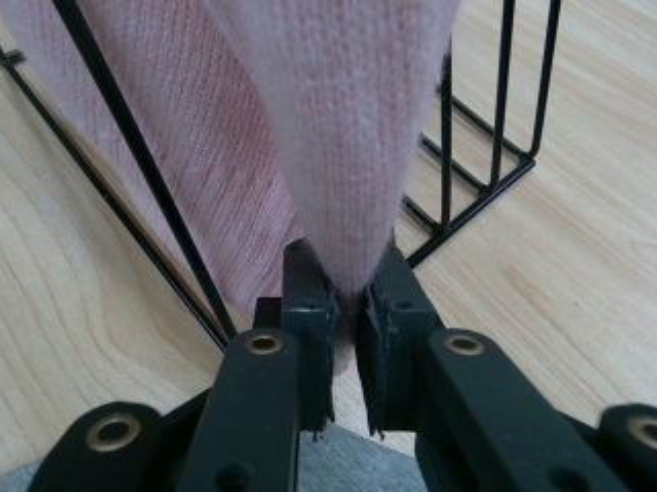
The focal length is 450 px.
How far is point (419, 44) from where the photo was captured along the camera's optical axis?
0.191ft

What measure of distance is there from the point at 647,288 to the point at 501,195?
0.222ft

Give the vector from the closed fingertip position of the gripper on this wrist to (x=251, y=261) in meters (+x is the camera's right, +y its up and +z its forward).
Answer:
(-0.025, 0.002, 0.021)

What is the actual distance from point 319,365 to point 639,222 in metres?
0.190

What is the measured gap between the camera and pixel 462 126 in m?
0.218

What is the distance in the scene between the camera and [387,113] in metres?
0.063

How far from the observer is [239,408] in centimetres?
5.7

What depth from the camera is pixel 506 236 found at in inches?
7.50

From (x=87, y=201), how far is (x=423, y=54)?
0.154 m

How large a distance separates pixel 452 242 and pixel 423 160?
0.042m

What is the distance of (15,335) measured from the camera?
0.142 m

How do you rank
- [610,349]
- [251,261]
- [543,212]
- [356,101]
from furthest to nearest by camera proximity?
[543,212] → [610,349] → [251,261] → [356,101]

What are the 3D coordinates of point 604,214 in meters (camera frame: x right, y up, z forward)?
(0.122, 0.014, 0.204)

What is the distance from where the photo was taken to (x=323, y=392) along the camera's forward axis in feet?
0.267

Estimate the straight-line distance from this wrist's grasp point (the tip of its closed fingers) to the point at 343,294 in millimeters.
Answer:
20

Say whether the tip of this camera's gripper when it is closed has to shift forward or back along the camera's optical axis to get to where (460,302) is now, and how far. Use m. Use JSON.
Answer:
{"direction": "forward", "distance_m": 0.060}

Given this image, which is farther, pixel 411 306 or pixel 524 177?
pixel 524 177

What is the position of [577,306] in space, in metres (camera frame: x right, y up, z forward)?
(0.097, -0.024, 0.180)

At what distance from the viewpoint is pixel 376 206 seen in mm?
76

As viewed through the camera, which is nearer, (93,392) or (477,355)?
(477,355)

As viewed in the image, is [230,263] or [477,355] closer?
[477,355]

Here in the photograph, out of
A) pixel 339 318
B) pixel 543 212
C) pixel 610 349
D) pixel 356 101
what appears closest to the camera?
pixel 356 101

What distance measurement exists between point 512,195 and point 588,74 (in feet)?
0.343

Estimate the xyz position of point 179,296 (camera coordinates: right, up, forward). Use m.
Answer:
(-0.053, -0.018, 0.156)

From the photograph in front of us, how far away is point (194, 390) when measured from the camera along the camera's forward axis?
143mm

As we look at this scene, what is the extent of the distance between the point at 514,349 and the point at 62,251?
6.69 inches

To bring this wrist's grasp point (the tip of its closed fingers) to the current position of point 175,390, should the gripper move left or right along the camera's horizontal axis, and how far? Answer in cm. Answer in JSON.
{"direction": "left", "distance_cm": 5.2}
